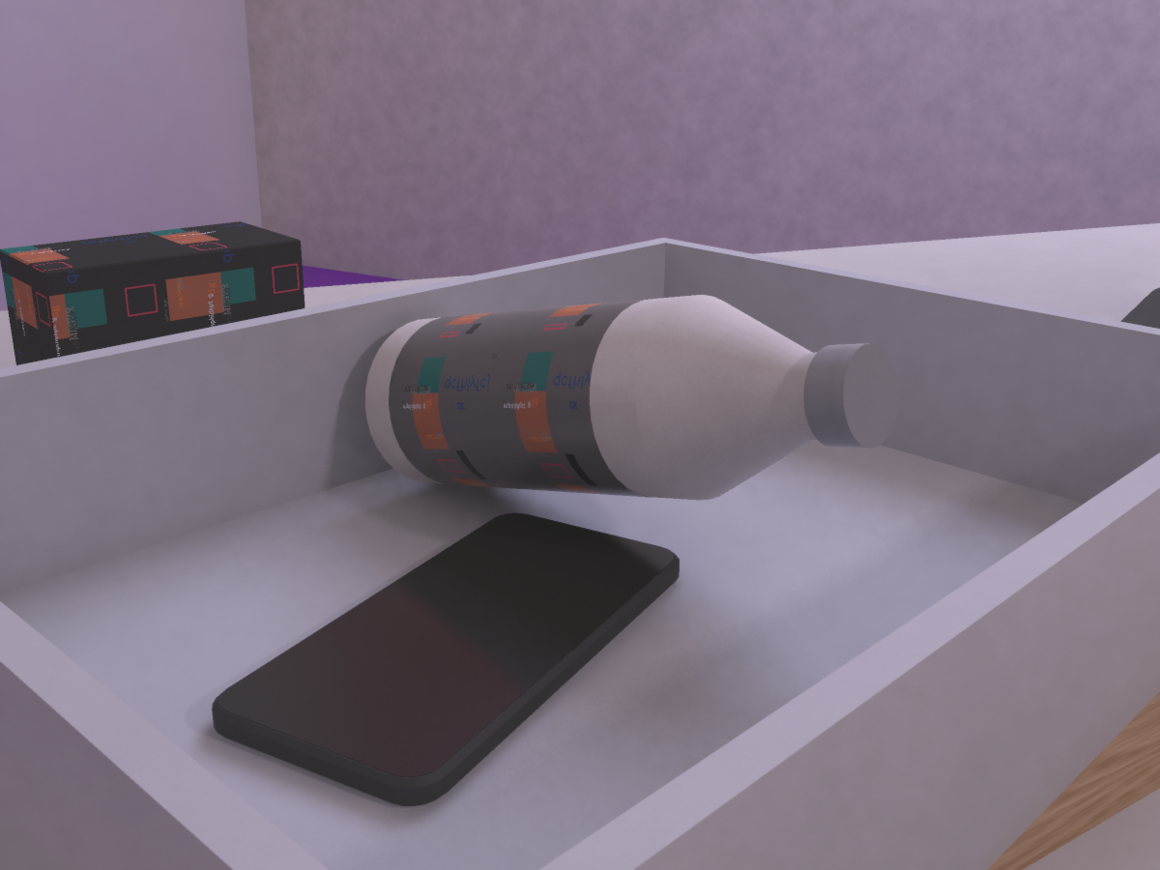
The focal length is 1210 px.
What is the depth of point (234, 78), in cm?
413.2
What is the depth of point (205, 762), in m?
0.312
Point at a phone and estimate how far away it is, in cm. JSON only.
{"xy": [446, 657], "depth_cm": 34.6}
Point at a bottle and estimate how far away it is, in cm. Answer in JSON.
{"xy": [617, 398], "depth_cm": 37.2}
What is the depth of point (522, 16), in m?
3.632
